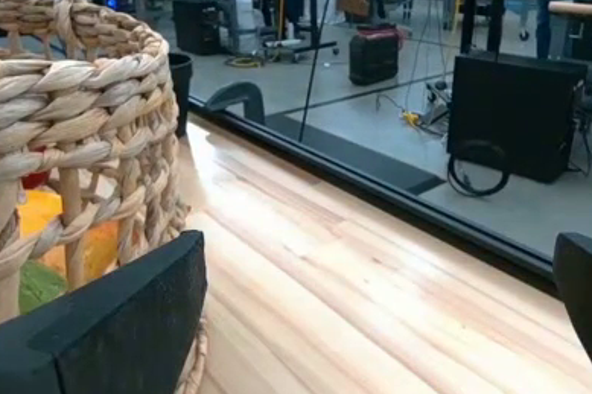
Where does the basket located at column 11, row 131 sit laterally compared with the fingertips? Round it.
About 0.10m to the left, I think.

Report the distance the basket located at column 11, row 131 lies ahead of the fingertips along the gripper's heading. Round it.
The basket located at column 11, row 131: 0.04m.

